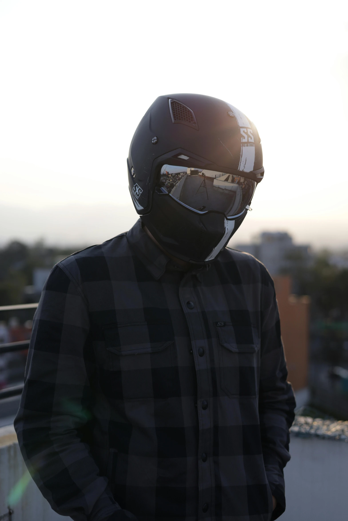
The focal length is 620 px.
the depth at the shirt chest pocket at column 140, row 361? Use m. About 1.074 meters from the camera.
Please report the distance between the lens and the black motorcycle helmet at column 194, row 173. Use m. It's about 1.163 meters away.
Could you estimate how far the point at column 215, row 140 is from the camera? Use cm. Estimated at 118.4 centimeters.
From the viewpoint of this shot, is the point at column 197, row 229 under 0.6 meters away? no
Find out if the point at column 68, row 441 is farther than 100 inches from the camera no
